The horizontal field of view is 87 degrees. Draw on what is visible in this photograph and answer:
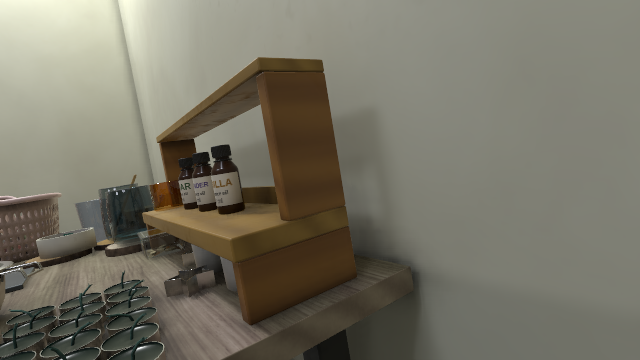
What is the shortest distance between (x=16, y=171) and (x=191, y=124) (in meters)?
1.151

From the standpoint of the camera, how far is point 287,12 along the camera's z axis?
44.8 cm

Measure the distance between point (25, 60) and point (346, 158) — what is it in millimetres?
1451

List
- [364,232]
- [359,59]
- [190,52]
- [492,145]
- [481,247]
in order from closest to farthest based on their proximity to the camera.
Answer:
[492,145]
[481,247]
[359,59]
[364,232]
[190,52]

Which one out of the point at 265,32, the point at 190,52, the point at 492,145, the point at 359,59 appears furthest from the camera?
the point at 190,52

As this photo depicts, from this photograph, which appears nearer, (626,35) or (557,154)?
(626,35)

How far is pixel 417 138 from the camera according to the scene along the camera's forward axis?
12.41 inches

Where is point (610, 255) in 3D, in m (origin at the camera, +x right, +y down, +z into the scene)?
(0.183, 0.048, 0.212)

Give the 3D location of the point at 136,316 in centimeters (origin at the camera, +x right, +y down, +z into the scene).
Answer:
(-15.8, 11.8, 29.1)

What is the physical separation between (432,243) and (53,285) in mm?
536

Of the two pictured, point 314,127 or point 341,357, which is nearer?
point 314,127

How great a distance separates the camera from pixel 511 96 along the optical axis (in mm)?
243

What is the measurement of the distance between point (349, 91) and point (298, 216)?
0.541 ft

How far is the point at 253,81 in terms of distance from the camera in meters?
0.307

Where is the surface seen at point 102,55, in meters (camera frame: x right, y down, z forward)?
(-0.889, -0.509, 1.376)

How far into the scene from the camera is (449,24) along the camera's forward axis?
0.889 feet

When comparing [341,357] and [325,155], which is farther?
[341,357]

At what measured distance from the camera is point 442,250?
0.314 metres

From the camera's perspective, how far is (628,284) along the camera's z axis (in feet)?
0.682

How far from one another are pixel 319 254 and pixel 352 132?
0.151m

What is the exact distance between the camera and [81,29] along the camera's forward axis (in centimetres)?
133.8

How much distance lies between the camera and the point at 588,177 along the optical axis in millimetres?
215

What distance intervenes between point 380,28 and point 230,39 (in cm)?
36.7
